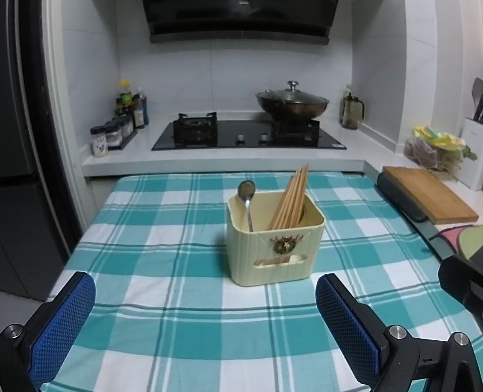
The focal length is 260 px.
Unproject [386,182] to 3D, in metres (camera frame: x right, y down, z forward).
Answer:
(0.461, -0.043, 0.747)

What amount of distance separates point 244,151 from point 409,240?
599 millimetres

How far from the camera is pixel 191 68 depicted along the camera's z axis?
3.993ft

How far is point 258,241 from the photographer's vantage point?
0.41m

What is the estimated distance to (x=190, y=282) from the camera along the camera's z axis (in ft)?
1.52

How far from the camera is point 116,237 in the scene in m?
0.56

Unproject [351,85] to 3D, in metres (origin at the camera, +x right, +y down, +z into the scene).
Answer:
(0.632, -0.606, 1.298)

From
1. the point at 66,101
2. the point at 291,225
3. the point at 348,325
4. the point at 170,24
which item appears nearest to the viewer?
the point at 348,325

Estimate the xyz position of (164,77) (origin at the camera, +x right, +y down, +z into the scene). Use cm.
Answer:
(-38.2, -61.5, 122.0)

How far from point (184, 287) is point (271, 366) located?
0.21m

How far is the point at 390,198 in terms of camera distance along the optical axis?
0.73 metres

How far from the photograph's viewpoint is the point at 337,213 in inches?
26.94

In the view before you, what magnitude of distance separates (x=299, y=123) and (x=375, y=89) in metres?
0.46

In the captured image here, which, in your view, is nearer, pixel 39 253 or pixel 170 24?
pixel 39 253

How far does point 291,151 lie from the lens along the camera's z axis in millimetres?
935

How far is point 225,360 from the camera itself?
1.079ft

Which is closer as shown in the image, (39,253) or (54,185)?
(54,185)

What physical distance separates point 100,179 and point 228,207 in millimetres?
621

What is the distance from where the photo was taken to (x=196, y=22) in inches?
39.92

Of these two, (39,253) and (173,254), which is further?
(39,253)

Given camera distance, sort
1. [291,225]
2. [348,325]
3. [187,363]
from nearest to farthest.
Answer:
[348,325] < [187,363] < [291,225]

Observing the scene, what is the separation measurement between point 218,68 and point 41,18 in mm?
887

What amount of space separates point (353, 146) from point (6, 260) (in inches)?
69.18
